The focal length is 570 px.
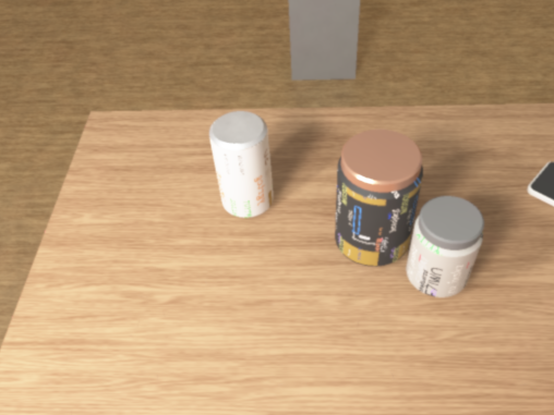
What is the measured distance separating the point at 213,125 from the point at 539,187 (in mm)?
416

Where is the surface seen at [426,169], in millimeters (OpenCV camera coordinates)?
(201, -51, 759)

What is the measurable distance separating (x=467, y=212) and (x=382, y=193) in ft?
0.300

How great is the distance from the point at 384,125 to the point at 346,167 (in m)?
0.275

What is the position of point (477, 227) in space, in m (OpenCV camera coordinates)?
(0.199, 0.020, 0.561)

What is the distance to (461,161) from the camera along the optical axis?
0.765 metres

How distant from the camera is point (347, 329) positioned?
0.604 meters

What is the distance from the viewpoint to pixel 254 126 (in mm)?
647

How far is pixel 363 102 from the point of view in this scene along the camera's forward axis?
202.6 cm

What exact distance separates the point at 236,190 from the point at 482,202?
1.022 ft

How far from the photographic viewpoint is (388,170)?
0.565 m

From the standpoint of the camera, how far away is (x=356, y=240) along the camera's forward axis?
2.054 ft

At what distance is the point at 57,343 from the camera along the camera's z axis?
0.613 meters

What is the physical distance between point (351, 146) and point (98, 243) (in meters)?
0.335

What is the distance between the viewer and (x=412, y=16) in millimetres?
2389

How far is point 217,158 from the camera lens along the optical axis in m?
0.655

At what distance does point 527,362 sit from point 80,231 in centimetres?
53.9

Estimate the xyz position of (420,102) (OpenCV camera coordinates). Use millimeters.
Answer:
(507, -370, 2009)
